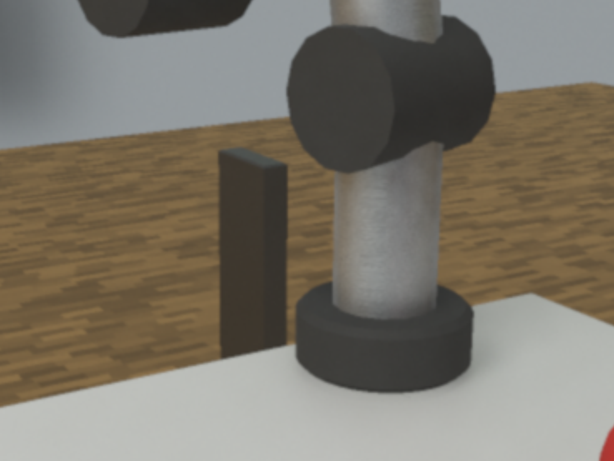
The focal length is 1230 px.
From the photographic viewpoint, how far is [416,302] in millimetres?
647

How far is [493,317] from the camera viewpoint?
2.471 ft

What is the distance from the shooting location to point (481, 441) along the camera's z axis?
0.586 m

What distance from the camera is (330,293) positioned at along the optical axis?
2.240 feet

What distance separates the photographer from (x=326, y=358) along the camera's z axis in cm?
64.2

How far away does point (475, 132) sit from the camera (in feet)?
2.137

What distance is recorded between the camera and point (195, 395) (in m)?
0.632

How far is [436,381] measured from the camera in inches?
25.22
